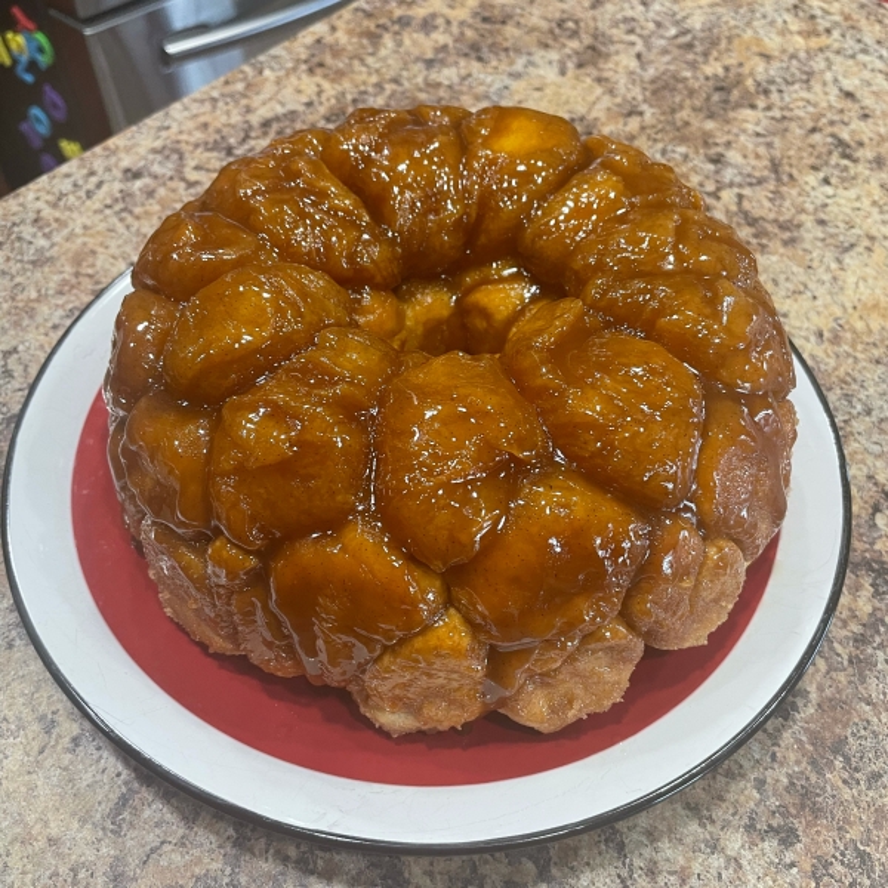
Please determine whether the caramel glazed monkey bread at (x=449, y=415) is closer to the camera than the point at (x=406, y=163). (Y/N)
Y
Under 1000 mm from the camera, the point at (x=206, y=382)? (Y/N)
Y
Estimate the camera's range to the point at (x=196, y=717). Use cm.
Approximately 50.7 cm.
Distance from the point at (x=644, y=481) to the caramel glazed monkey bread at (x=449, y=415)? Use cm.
Roughly 7.1 cm.
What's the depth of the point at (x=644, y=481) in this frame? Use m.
0.468 m or so.
